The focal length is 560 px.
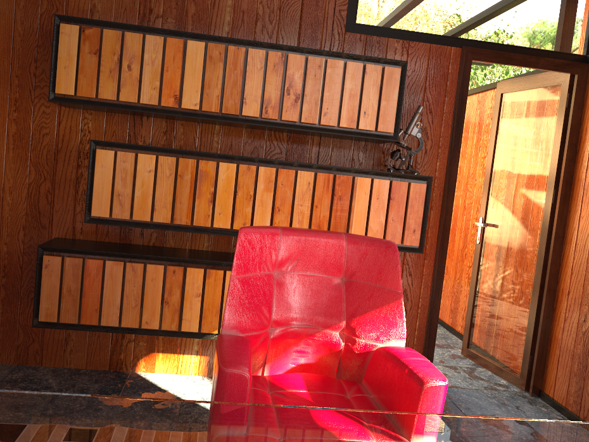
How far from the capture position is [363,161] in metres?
3.05

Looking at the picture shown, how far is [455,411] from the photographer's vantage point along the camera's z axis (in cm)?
296

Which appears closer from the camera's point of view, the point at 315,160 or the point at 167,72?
the point at 167,72

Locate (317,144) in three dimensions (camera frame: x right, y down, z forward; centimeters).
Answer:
(12, -41, 301)

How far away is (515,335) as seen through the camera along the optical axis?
3509 millimetres

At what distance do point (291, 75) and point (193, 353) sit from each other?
61.1 inches

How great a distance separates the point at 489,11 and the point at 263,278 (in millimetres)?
2145

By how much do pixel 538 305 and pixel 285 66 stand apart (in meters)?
2.04

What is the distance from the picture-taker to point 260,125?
2.66 m

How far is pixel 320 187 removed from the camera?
8.90 ft

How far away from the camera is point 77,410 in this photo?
112 cm

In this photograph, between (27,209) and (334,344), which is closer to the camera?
(334,344)

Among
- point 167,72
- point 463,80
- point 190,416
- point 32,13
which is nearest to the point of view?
point 190,416

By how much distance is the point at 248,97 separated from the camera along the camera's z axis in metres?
2.63

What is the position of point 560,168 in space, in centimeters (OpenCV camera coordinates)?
(154, -30, 328)

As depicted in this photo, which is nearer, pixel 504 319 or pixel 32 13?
pixel 32 13

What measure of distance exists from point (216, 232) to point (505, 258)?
6.51 feet

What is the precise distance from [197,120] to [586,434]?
211cm

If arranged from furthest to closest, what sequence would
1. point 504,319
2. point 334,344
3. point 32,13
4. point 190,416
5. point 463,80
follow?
point 504,319 > point 463,80 > point 32,13 > point 334,344 > point 190,416

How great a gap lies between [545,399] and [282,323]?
2088 mm

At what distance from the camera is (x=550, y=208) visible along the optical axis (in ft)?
10.8

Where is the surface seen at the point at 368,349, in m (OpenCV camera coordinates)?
(0.25, 0.43, 1.87)

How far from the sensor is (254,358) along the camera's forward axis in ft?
6.20
